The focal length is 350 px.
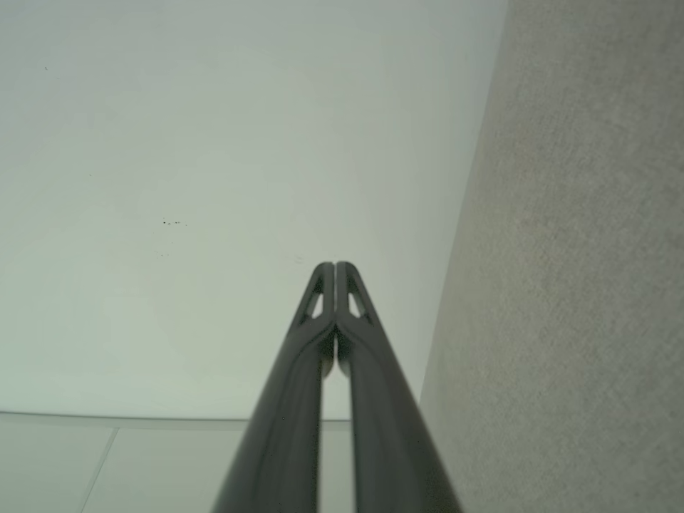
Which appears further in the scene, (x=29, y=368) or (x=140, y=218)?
(x=29, y=368)

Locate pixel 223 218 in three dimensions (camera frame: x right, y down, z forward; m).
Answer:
(-0.225, -0.073, 0.648)

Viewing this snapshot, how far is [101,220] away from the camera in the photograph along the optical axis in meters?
0.629

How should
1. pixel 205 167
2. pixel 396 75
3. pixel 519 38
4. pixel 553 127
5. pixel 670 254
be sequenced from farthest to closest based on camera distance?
pixel 205 167, pixel 396 75, pixel 519 38, pixel 553 127, pixel 670 254

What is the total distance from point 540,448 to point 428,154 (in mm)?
480

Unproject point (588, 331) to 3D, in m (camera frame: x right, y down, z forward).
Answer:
(0.126, 0.038, 0.178)

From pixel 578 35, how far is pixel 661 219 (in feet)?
0.364

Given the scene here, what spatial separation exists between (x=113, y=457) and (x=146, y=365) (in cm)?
24.9

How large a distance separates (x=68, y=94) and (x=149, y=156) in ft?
0.473

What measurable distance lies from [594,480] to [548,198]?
0.501 feet

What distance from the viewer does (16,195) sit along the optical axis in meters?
0.589

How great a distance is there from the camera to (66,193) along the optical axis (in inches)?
23.45

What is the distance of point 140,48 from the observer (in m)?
0.487

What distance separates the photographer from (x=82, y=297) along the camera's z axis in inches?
27.64

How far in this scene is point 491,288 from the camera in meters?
0.281

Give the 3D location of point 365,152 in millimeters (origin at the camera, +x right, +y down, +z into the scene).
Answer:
(40, -178, 590)

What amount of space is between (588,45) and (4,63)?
72.1cm

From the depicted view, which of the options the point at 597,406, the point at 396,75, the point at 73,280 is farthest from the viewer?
the point at 73,280

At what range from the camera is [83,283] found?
68.8 cm

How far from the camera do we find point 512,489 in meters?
0.251

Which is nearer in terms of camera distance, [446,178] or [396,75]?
[396,75]

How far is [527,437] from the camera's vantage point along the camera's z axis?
232 millimetres

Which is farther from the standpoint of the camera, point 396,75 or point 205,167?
point 205,167
